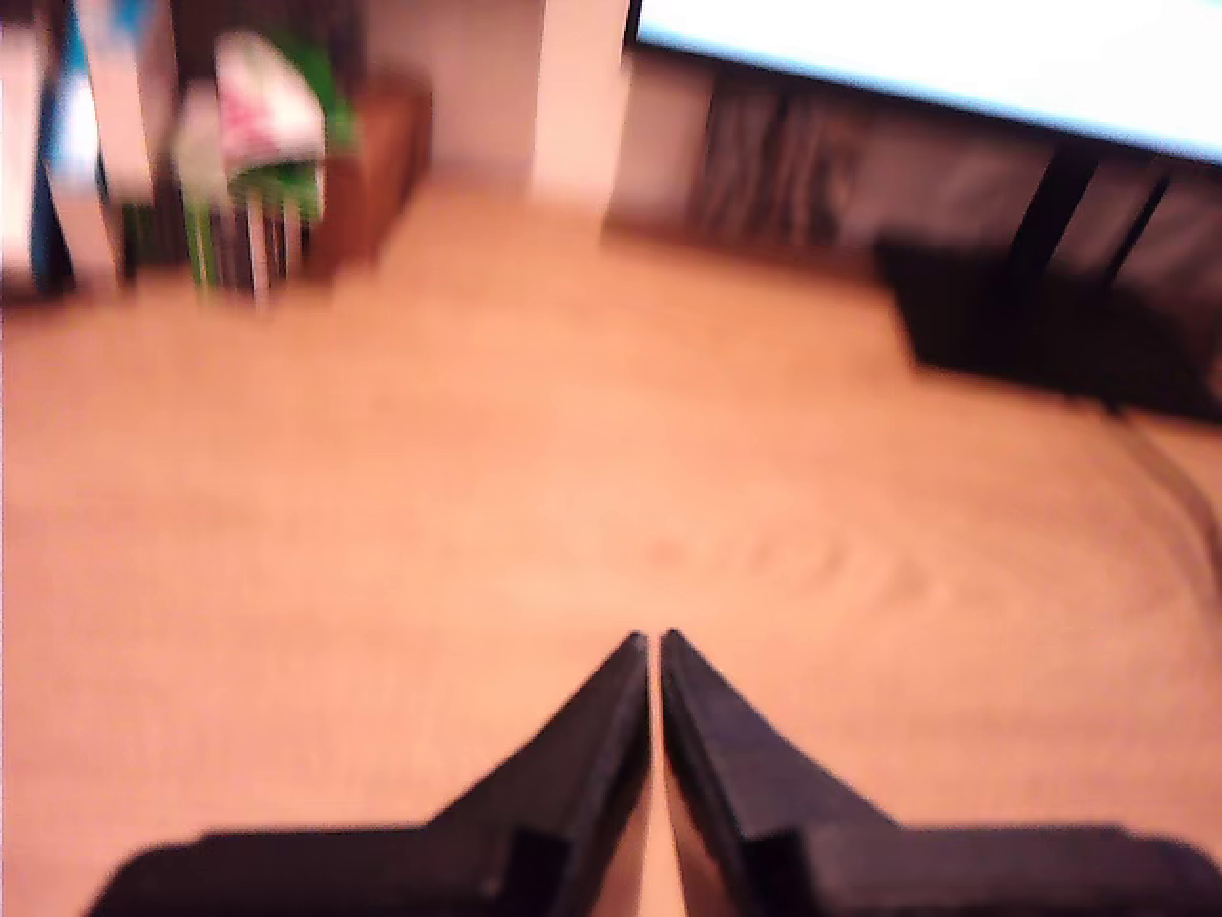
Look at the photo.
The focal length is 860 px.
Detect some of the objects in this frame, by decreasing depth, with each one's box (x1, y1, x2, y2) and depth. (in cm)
1. brown box: [306, 75, 432, 279]; 40.3 cm
2. black computer monitor: [626, 0, 1222, 420]; 39.8 cm
3. book: [46, 11, 122, 288]; 34.4 cm
4. book: [0, 21, 65, 298]; 32.9 cm
5. book: [76, 0, 178, 203]; 32.0 cm

